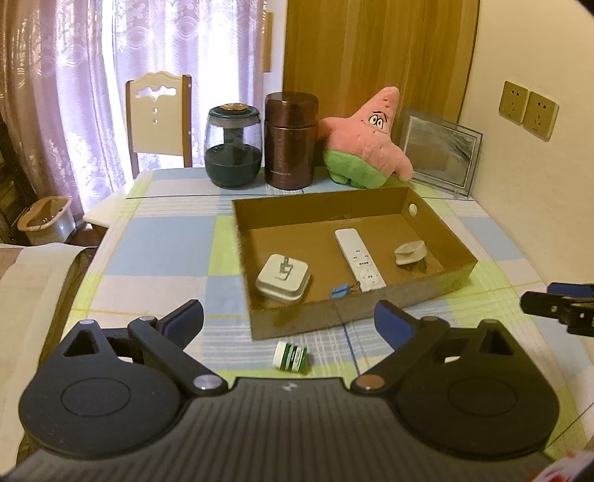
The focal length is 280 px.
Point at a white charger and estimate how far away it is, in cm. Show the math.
Location: (283, 276)
Opposite edges: (259, 271), (306, 287)
Size in the image = √((306 − 259)² + (287 − 271)²) = 50 px
Real size ≈ 6.4 cm
Distance = focal length × real size ÷ size in the image = 280 × 6.4 ÷ 50 = 35.8 cm
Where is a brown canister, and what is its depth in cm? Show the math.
Location: (291, 141)
Opposite edges: (264, 140), (316, 141)
Size in the image = √((316 − 264)² + (141 − 140)²) = 52 px
Real size ≈ 10.4 cm
Distance = focal length × real size ÷ size in the image = 280 × 10.4 ÷ 52 = 56.0 cm
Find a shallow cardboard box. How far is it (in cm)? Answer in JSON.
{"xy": [438, 276], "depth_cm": 32.6}
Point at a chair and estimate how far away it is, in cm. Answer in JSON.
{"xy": [159, 118], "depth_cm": 105.0}
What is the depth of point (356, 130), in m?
0.53
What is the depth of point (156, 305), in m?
0.33
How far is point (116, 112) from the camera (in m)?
1.16
